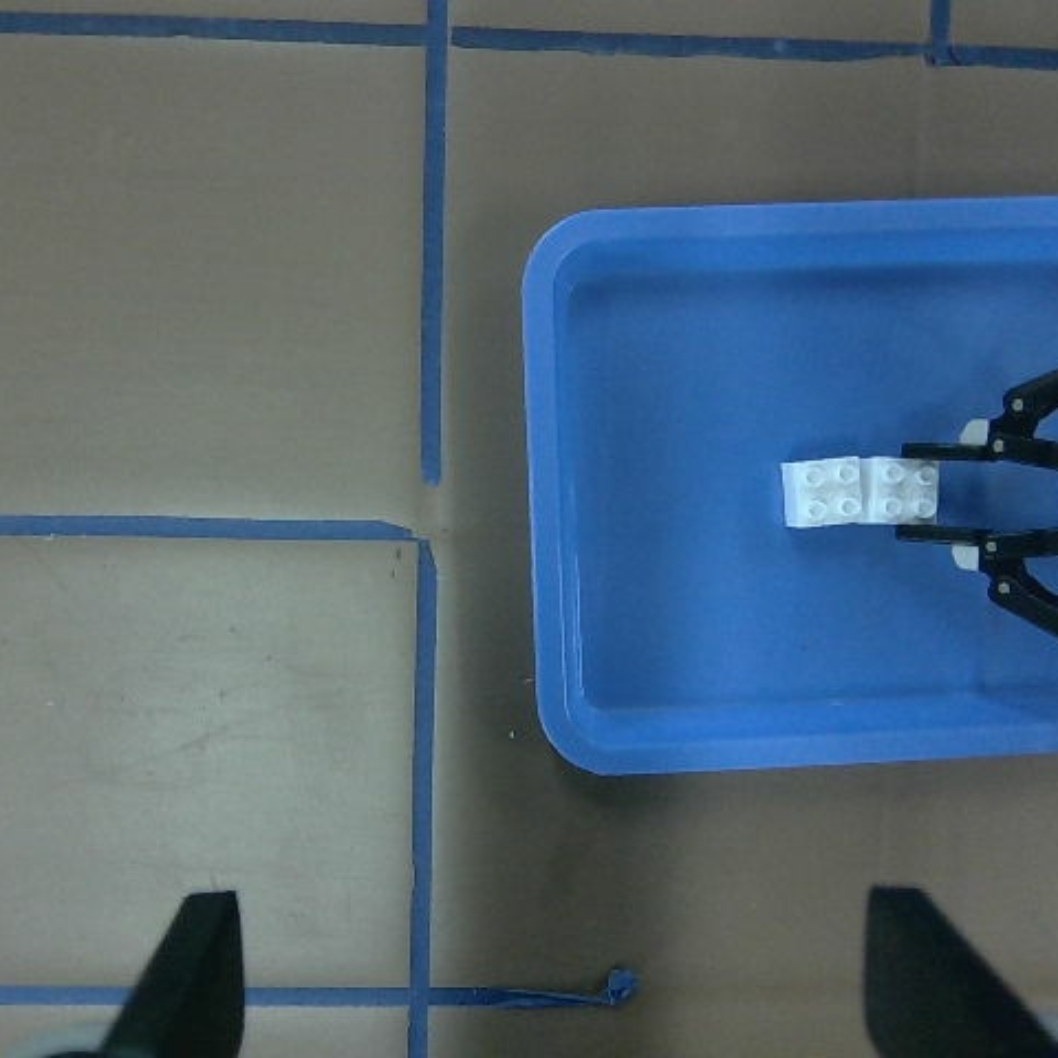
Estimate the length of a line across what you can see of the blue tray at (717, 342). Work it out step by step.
Actual span ≈ 26.5 cm
Opposite edges: (841, 204), (862, 761)
Span in pixels = √((862 - 841)² + (761 - 204)²) = 557 px
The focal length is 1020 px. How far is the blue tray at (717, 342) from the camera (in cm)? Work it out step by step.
Distance = focal length · actual span / span in pixels = 1020 · 26.5 / 557 = 48.5 cm
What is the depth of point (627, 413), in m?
0.509
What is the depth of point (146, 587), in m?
0.509
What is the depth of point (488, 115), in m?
0.498
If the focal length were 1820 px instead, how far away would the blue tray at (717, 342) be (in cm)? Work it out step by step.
Distance = focal length · actual span / span in pixels = 1820 · 26.5 / 557 = 86.6 cm
